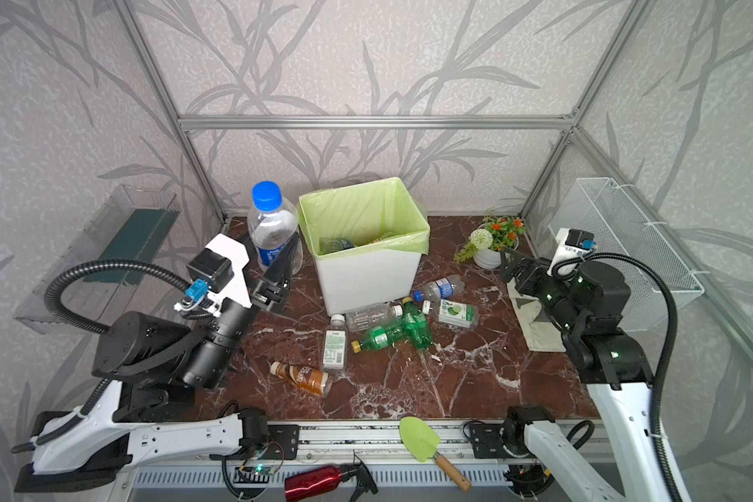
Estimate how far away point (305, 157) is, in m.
1.093
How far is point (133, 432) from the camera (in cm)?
52.1
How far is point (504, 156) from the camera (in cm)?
110.1
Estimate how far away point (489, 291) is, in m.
1.028
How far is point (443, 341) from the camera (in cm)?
91.7
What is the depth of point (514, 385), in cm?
83.8
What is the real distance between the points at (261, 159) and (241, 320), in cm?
83.6
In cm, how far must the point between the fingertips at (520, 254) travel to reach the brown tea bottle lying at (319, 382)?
55.6
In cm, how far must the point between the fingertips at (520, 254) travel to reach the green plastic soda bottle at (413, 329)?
36.1
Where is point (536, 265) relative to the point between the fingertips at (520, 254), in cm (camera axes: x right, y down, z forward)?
-2.5, 1.7, -10.5
